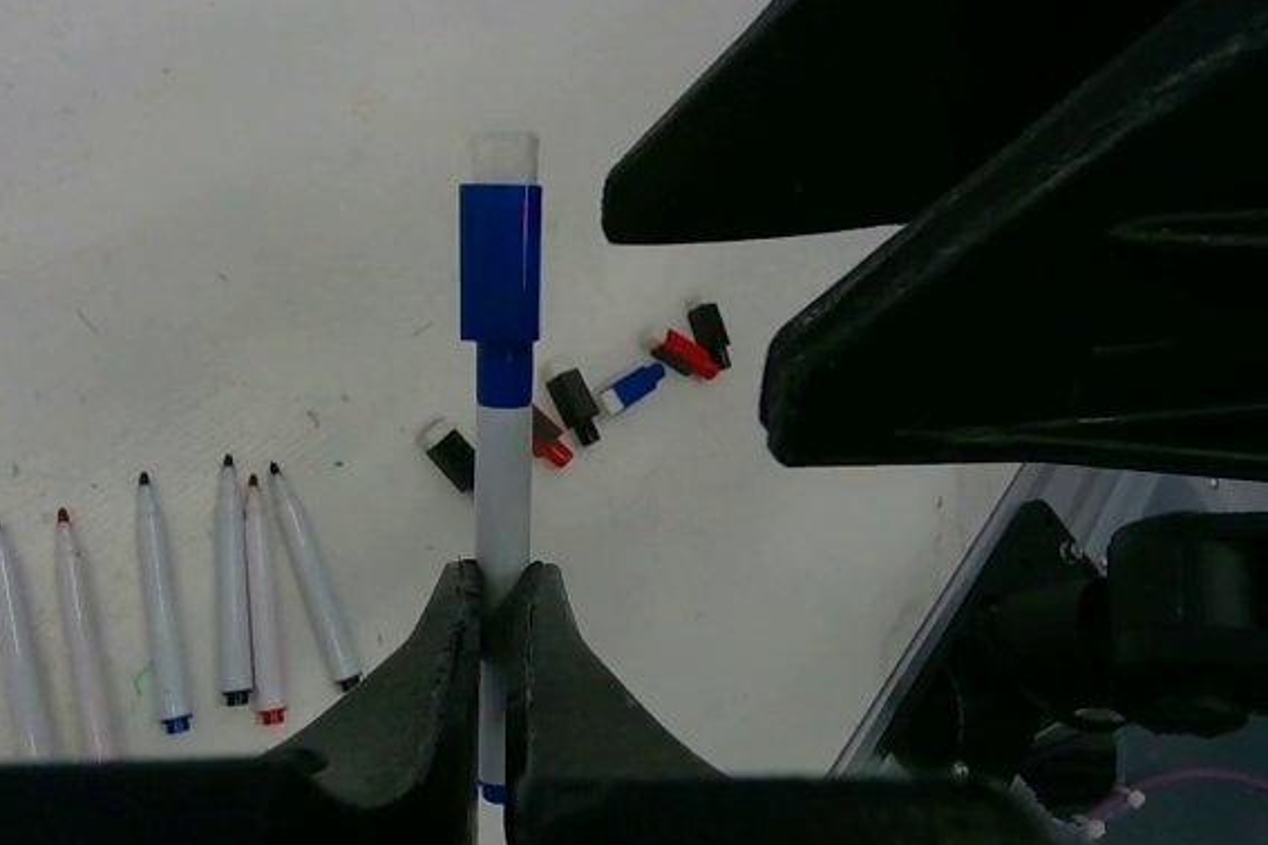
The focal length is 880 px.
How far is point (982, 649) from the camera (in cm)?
44.4
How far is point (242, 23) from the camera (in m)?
0.375
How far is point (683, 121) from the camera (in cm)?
14.9
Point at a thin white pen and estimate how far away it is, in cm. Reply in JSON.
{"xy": [159, 586], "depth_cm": 29.1}
